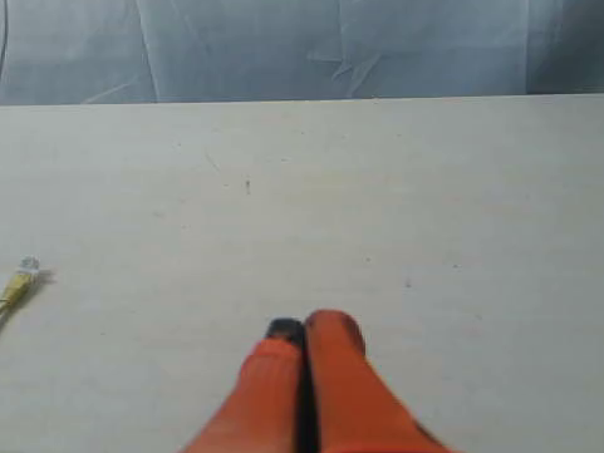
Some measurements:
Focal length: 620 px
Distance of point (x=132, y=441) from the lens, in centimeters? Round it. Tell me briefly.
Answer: From the viewpoint of this photo, point (x=132, y=441) is 33 centimeters away.
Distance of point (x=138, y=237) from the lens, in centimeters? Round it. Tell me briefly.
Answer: From the viewpoint of this photo, point (x=138, y=237) is 48 centimeters away.
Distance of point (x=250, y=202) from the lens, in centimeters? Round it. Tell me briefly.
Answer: From the viewpoint of this photo, point (x=250, y=202) is 51 centimeters away.
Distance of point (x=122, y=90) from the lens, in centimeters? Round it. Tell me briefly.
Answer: From the viewpoint of this photo, point (x=122, y=90) is 83 centimeters away.
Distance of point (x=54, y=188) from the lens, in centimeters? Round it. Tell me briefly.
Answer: From the viewpoint of this photo, point (x=54, y=188) is 54 centimeters away.
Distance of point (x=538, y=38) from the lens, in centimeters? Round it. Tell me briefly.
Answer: From the viewpoint of this photo, point (x=538, y=38) is 74 centimeters away.
